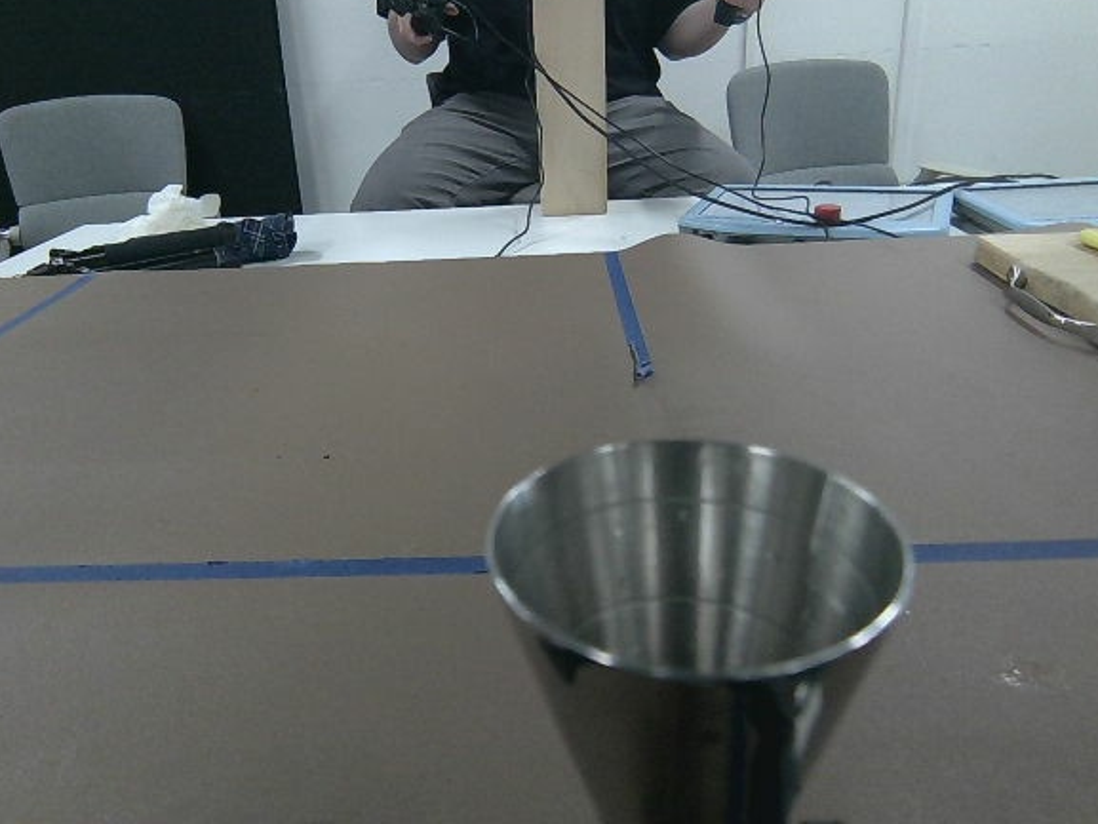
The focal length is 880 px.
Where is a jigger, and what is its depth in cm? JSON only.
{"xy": [703, 590], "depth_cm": 12.6}
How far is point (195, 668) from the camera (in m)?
0.261
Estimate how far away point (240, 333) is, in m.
0.537
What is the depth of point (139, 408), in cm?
44.2
